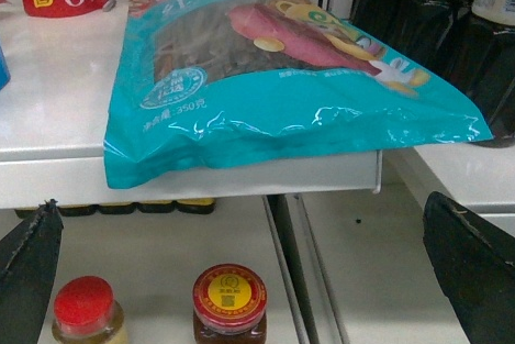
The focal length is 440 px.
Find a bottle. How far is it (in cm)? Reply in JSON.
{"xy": [88, 326], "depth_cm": 39.0}
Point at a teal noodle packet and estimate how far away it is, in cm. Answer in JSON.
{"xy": [239, 74], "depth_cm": 25.8}
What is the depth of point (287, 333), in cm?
49.4
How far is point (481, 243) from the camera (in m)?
0.081
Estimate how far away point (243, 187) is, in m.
0.257
